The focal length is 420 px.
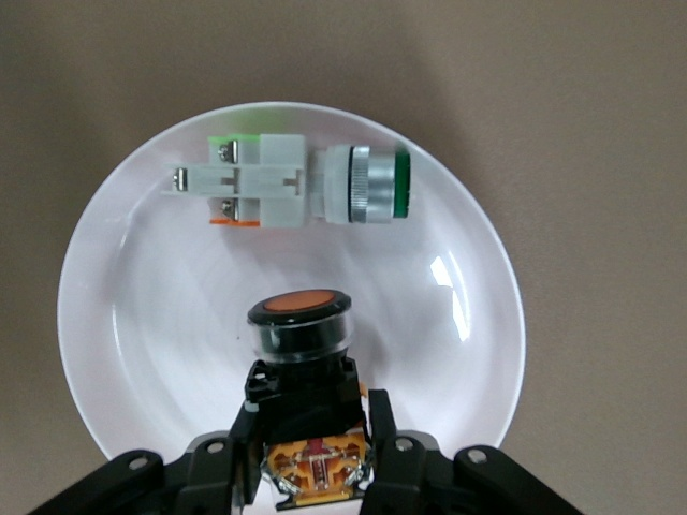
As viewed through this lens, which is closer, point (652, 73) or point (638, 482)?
point (652, 73)

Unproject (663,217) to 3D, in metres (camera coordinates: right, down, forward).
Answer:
(0.121, -0.016, 0.156)

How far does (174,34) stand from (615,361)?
22.0 cm

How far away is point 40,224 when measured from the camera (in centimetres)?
18.2

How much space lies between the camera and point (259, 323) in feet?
0.425

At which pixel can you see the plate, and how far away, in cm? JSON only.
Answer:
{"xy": [129, 354], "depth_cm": 18.4}

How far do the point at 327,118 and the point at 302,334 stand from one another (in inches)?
2.92

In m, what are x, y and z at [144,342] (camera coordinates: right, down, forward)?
(-0.090, 0.037, 0.184)

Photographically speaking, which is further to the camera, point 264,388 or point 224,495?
point 264,388

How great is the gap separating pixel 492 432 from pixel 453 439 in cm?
1.7

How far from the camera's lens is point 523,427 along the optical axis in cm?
17.6

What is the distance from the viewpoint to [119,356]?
0.602 feet

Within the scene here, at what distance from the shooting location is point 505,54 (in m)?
0.152

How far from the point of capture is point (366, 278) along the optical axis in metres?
0.170

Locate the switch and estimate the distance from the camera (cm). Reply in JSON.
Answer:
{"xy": [302, 322], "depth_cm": 12.7}

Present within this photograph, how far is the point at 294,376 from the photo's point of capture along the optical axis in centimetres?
13.2

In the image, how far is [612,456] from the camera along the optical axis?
0.175 meters

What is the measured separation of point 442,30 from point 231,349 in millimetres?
153

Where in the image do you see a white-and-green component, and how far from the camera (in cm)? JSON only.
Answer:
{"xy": [291, 184], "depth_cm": 13.3}

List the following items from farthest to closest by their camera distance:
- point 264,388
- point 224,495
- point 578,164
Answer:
point 578,164
point 264,388
point 224,495
